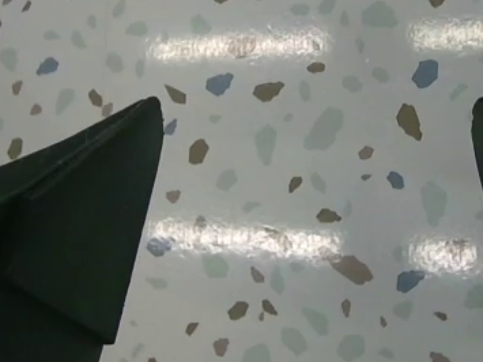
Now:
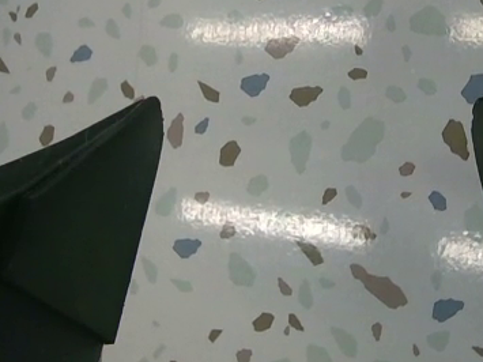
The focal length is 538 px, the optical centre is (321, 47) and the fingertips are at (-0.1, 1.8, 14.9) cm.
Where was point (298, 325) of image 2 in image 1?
[272, 310]
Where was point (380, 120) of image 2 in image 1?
[339, 109]
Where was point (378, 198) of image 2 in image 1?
[341, 181]
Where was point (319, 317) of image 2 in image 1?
[291, 300]
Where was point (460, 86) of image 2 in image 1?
[410, 72]
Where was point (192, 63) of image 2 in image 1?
[158, 67]
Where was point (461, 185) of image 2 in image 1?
[416, 164]
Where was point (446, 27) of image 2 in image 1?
[395, 20]
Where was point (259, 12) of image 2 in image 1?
[220, 16]
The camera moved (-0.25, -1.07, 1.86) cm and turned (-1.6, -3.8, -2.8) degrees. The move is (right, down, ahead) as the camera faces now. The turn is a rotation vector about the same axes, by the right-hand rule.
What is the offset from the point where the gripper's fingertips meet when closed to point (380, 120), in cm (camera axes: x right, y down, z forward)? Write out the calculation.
Match in image 1: (339, 109)
Lens distortion: small
Without the rotation = (339, 109) rotated by (1.6, 3.8, 2.8) degrees = (372, 96)
Disparity in y = 96 - 120 = -24 px
Pixels from centre = 96 - 47 = 49 px
Depth = (focal length * move down - pixels from centre * move ahead) / disparity = (538 * (-1.07) - 49 * 1.86) / (-24) = (-575.66 - 91.14) / (-24) = -666.8 / (-24) = 27.8 cm
Right of the camera = (x - centre x) * depth / focal length = (380 - 321) * 27.8 / 538 = 3.0 cm
Down from the camera = (y - centre y) * depth / focal length = (120 - 47) * 27.8 / 538 = 3.8 cm
From the fingertips = (right, down, depth) - fingertips = (3.0, 3.8, 27.8) - (-0.1, 1.8, 14.9) = (3.1, 2.0, 12.9) cm
If I closed now, would that point be between the fingertips? no
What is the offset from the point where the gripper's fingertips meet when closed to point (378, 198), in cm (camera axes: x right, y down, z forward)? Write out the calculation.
Match in image 1: (341, 181)
Lens distortion: small
Without the rotation = (341, 181) rotated by (1.6, 3.8, 2.8) degrees = (370, 167)
Disparity in y = 167 - 198 = -31 px
Pixels from centre = 167 - 47 = 120 px
Depth = (focal length * move down - pixels from centre * move ahead) / disparity = (538 * (-1.07) - 120 * 1.86) / (-31) = (-575.66 - 223.2) / (-31) = -798.86 / (-31) = 25.8 cm
Right of the camera = (x - centre x) * depth / focal length = (378 - 321) * 25.8 / 538 = 2.7 cm
Down from the camera = (y - centre y) * depth / focal length = (198 - 47) * 25.8 / 538 = 7.2 cm
From the fingertips = (right, down, depth) - fingertips = (2.7, 7.2, 25.8) - (-0.1, 1.8, 14.9) = (2.8, 5.4, 10.9) cm
If I closed now, would that point be between the fingertips? no
